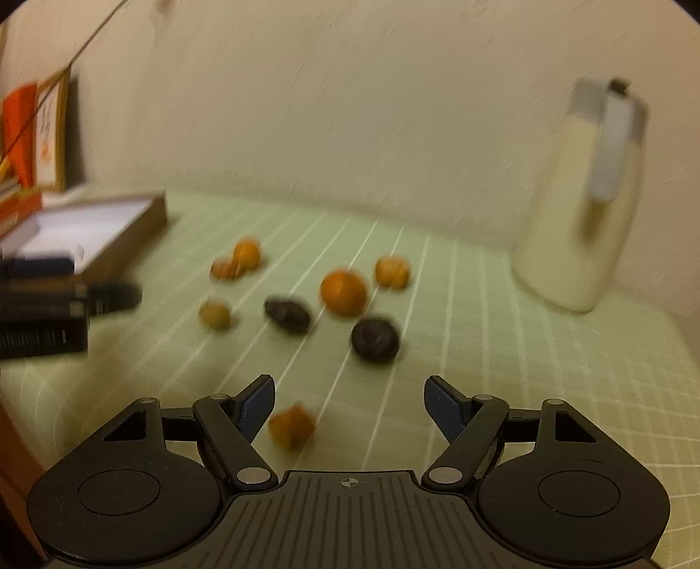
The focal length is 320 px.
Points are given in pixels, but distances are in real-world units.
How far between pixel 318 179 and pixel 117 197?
0.33 metres

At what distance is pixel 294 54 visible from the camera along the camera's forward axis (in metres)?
0.38

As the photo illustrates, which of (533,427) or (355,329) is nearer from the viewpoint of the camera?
(533,427)

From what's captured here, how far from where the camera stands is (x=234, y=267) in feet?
1.05

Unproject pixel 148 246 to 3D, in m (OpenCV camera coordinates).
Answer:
(-0.269, -0.075, 0.373)

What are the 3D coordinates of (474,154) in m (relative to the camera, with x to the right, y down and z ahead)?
(0.171, -0.205, 0.397)

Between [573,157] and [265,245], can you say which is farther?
[265,245]

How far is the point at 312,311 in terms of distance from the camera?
0.30 meters

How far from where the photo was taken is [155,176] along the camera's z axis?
569 mm

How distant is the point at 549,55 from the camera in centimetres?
27.6

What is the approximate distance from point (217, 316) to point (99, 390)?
12.3 centimetres

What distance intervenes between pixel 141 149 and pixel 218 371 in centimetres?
59.6

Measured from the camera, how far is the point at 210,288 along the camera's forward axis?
31.3 centimetres

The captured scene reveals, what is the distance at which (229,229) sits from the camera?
41.5 centimetres

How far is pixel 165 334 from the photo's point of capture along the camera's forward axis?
257 mm

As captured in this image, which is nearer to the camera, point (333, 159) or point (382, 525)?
point (382, 525)

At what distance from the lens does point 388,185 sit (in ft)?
1.52

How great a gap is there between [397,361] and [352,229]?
0.23 meters

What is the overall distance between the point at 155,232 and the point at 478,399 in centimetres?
45.5

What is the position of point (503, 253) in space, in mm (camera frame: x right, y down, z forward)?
(221, -71, 431)

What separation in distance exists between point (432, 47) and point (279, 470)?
1.600ft

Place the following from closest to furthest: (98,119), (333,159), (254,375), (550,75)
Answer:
(254,375) < (550,75) < (333,159) < (98,119)

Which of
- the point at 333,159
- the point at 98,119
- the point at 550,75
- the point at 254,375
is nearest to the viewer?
the point at 254,375
